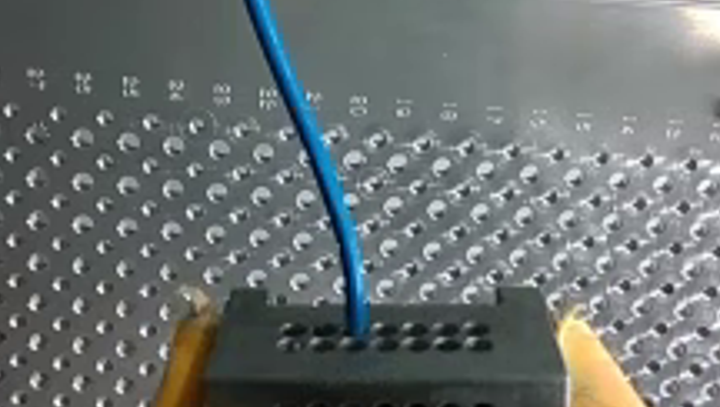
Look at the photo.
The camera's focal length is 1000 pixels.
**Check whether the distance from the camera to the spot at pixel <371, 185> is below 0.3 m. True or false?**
false

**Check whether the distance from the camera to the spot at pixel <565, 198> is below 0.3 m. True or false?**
false

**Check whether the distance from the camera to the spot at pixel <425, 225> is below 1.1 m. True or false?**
true

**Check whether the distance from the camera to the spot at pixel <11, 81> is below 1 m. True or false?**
true

